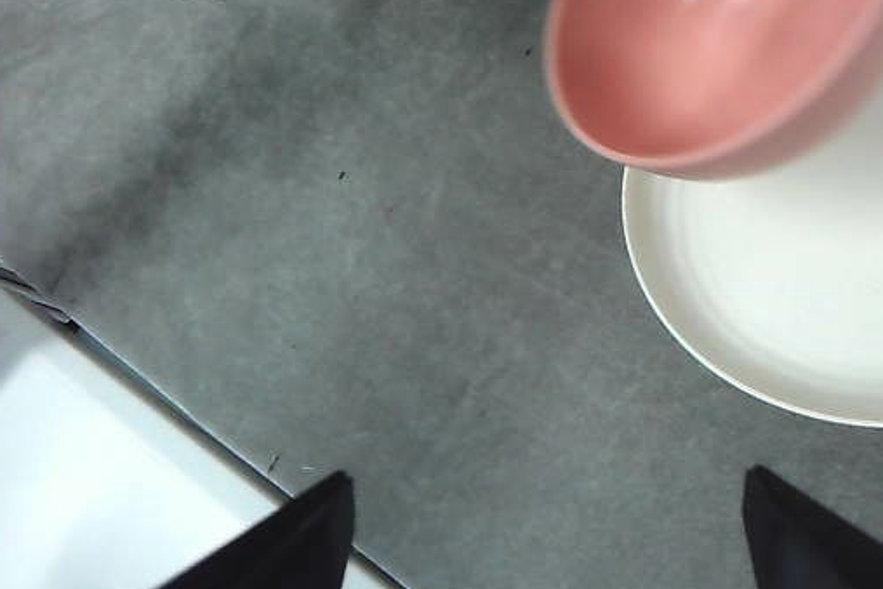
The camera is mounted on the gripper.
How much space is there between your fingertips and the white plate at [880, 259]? Around 0.227 metres
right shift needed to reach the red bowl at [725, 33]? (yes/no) Yes
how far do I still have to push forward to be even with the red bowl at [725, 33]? Around 0.203 metres
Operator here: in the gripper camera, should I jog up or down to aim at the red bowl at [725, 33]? Up
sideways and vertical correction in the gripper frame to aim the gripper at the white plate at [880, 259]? Right by 0.129 metres, down by 0.021 metres
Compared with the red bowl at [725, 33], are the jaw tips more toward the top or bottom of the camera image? Bottom
